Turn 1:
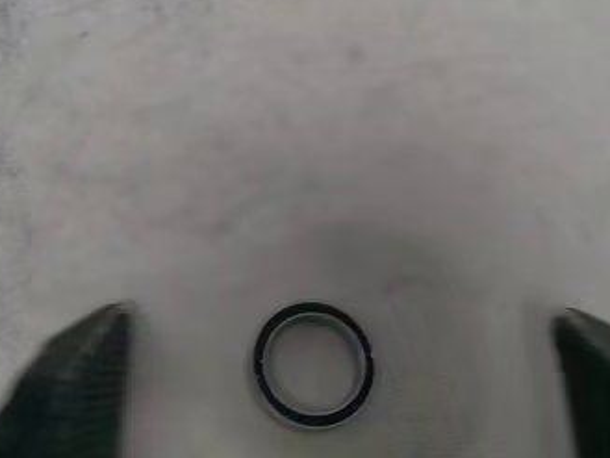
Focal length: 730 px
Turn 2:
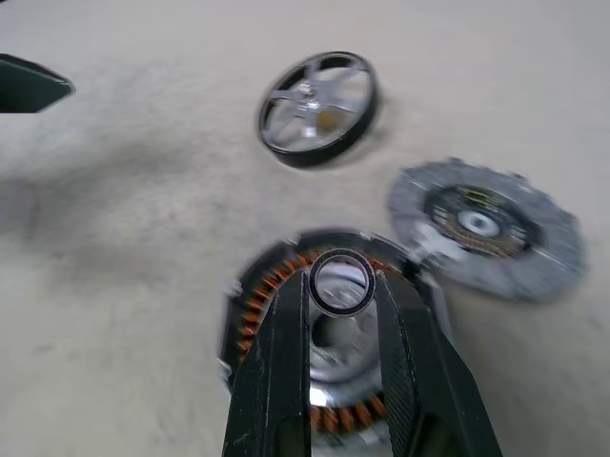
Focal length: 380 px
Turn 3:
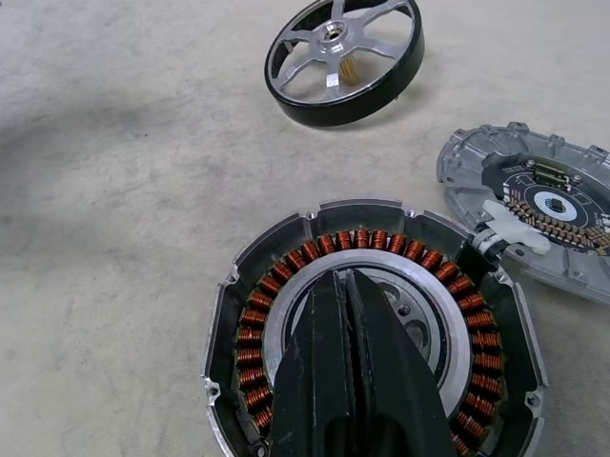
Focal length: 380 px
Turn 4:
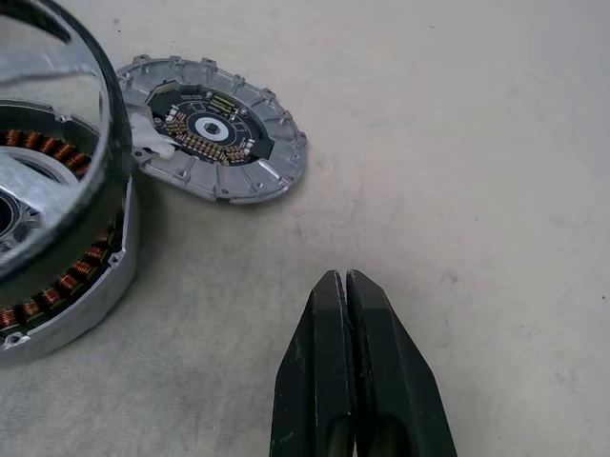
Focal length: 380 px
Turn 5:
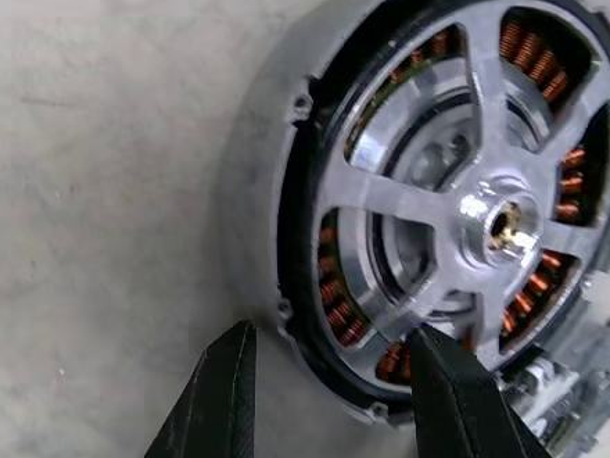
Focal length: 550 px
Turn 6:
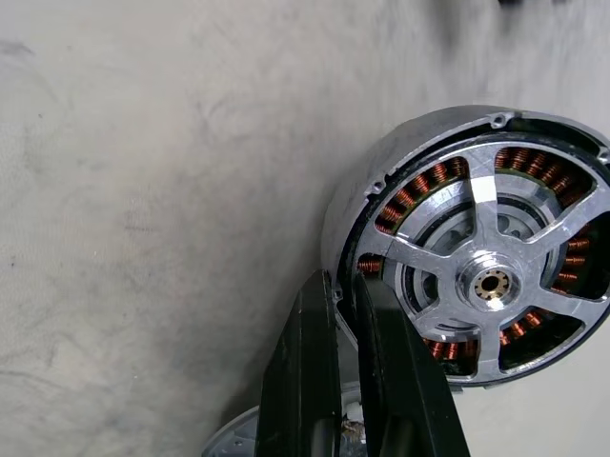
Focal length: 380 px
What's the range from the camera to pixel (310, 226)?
0.14 metres.
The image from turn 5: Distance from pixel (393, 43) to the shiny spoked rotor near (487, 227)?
0.03 metres.
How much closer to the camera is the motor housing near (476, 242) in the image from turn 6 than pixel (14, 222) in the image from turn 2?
0.15 metres.
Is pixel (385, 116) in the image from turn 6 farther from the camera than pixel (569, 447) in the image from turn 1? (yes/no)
Yes.
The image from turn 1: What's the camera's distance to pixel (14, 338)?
0.11 metres.
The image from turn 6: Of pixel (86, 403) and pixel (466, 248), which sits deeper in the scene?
Pixel (86, 403).
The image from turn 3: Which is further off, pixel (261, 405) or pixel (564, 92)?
Pixel (564, 92).
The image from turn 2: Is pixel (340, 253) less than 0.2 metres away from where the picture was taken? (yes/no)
Yes.
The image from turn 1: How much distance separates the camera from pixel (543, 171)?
0.12 metres.
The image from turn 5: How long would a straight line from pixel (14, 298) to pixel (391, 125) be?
0.07 metres.
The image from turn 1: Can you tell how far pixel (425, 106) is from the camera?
0.12 metres.
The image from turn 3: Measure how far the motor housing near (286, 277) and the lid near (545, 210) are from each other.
0.09 metres.
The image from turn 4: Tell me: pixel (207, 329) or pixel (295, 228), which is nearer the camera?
Pixel (207, 329).
